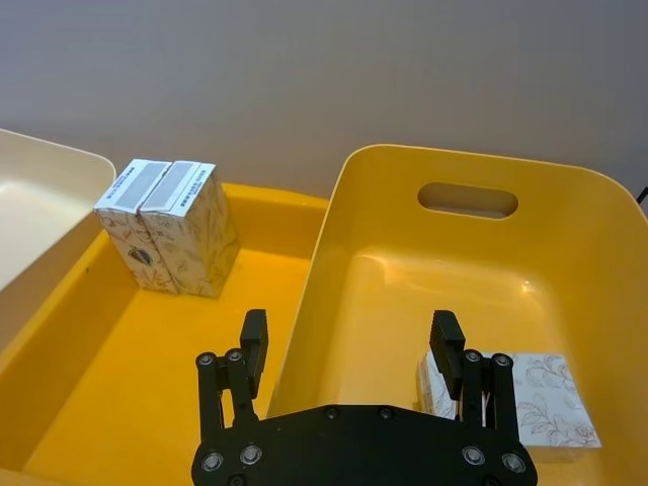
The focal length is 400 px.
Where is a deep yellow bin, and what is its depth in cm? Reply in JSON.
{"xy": [543, 277], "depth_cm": 34.9}
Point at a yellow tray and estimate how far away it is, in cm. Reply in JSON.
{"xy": [99, 385], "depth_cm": 29.4}
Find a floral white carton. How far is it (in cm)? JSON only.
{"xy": [185, 213], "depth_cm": 27.3}
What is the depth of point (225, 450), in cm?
11.0
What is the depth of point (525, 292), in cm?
35.4
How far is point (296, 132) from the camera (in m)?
0.327
